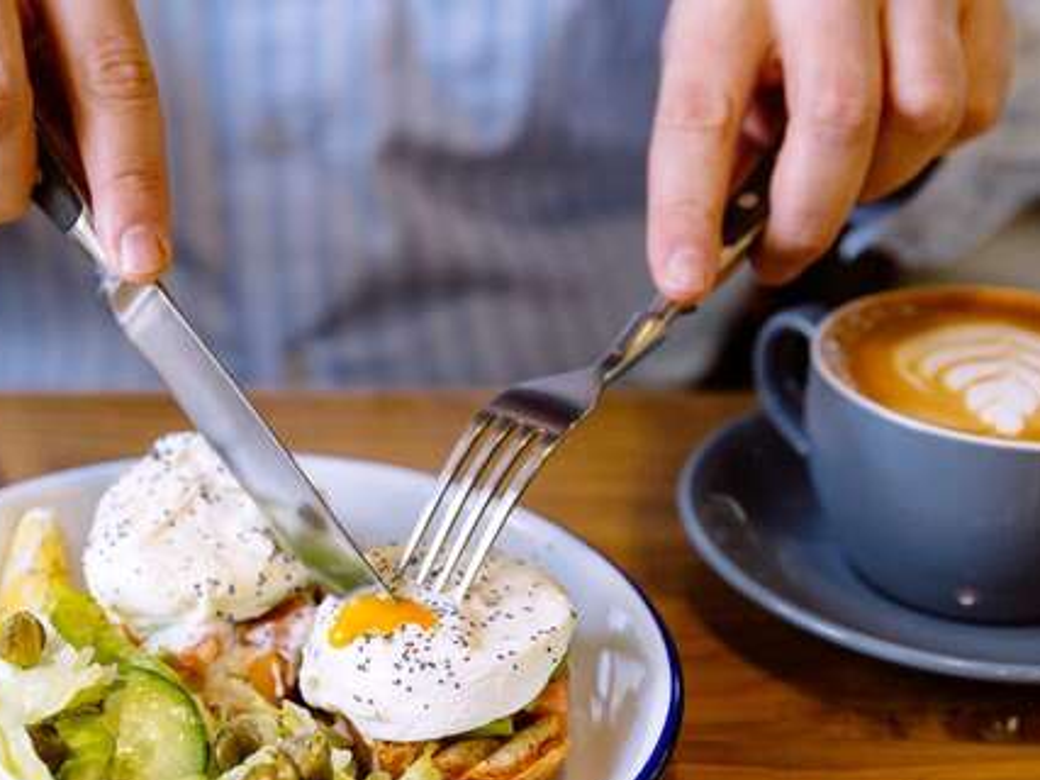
Query: How far are the grey ceramic cup at <968, 488> and the knife at <205, 388> from each other?
A. 20 cm
B. 47 cm
C. 31 cm
Result: A. 20 cm
